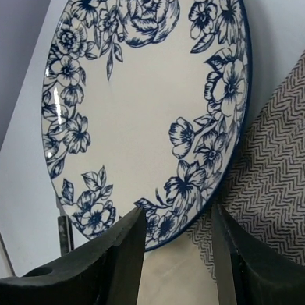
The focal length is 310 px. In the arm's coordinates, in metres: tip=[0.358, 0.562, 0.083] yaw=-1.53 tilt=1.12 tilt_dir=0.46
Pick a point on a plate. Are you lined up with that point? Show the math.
Plate: at (144, 99)
Where the gripper would land if lowered straight down: (206, 210)
Gap right in the picture ≈ -0.063 m
Gap up in the picture ≈ 0.078 m
Picture right, in the arm's axes = (cos(yaw), sin(yaw)) = (cos(-1.53), sin(-1.53)) = (0.041, -0.999)
Picture up, in the arm's axes = (-sin(yaw), cos(yaw)) = (0.999, 0.041)
Move = gap right · picture right + gap up · picture up = -0.063 · (0.041, -0.999) + 0.078 · (0.999, 0.041) = (0.075, 0.066) m
Target = tip + move = (0.358, 0.562) + (0.075, 0.066) = (0.433, 0.628) m
Length of the move = √(0.075² + 0.066²) = 0.100 m
Lined up (within 0.02 m)? 0.100 ≥ 0.02, so no
